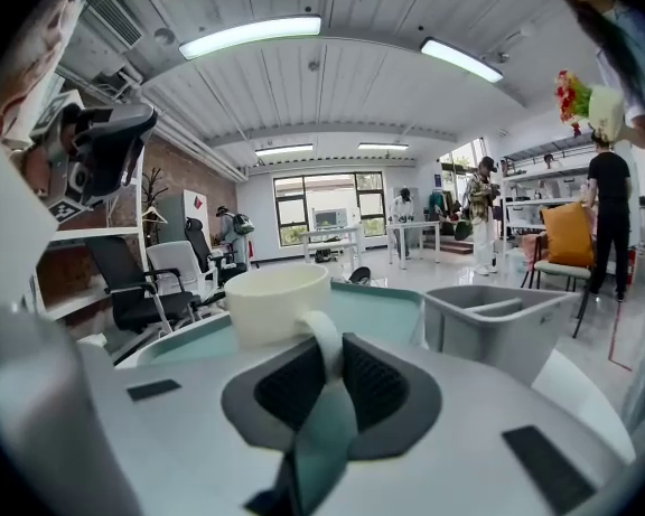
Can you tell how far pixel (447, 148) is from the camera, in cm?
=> 327.0 centimetres
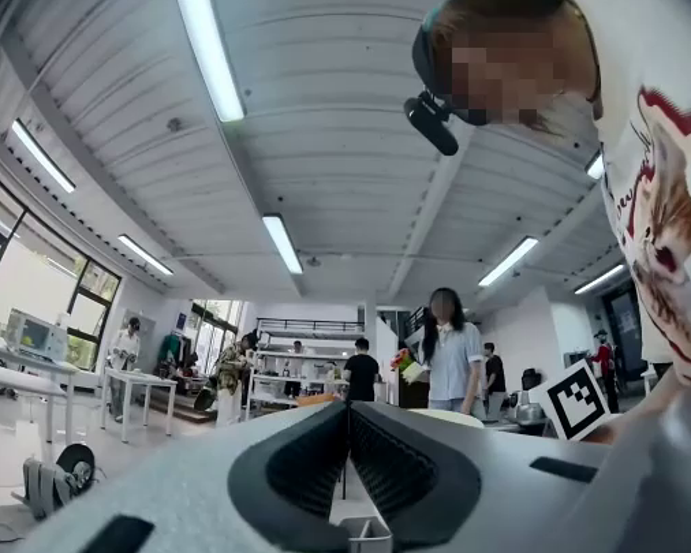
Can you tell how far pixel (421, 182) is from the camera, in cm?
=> 208.6 centimetres
